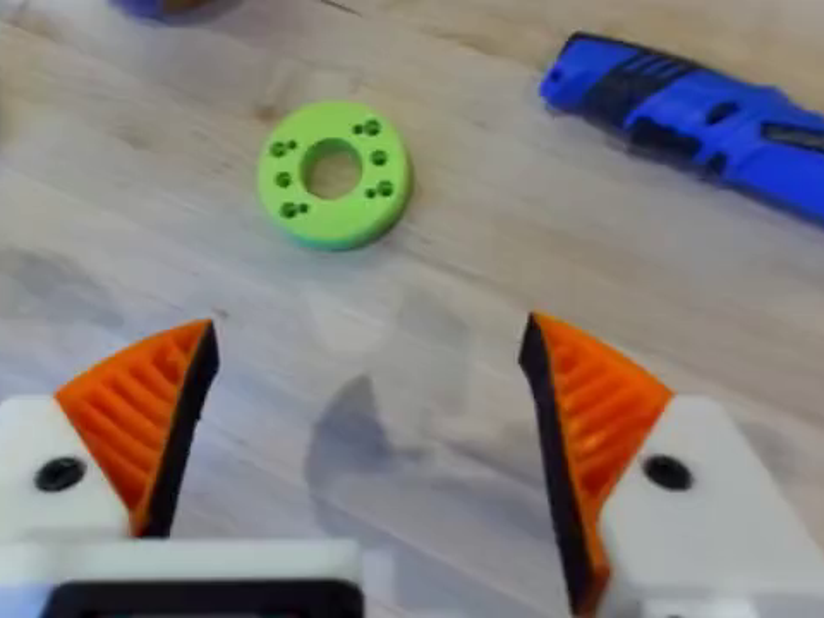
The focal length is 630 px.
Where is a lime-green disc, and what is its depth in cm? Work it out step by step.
Location: (335, 126)
Opposite edges: (260, 175), (411, 175)
Span in pixels = 411 − 260 = 151 px
Actual span ≈ 8.9 cm
Distance = focal length × actual span / span in pixels = 630 × 8.9 / 151 = 37.1 cm
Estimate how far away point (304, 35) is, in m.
0.405
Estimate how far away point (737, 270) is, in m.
0.342
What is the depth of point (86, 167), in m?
0.411
